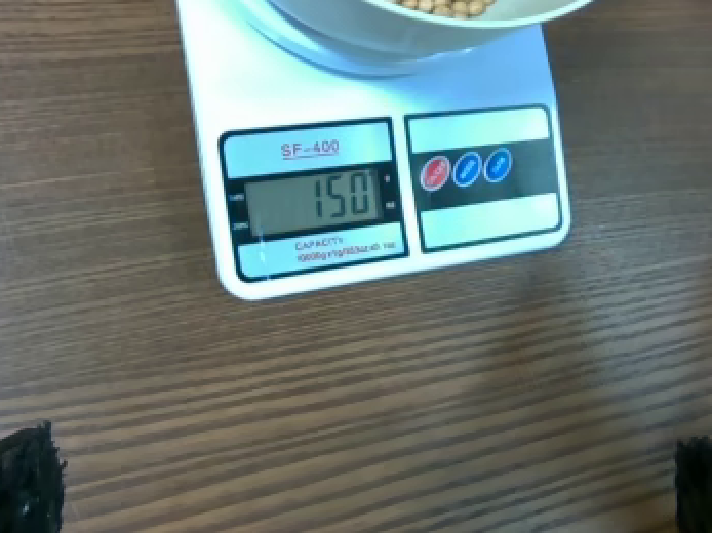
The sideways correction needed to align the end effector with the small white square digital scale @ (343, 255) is 1.6 centimeters to the left.
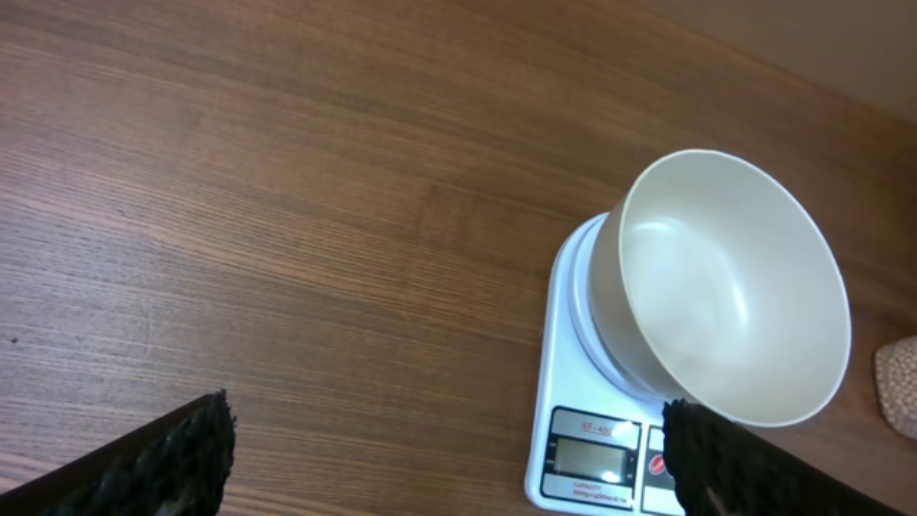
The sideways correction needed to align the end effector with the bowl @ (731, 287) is 20.0 centimeters to the right.
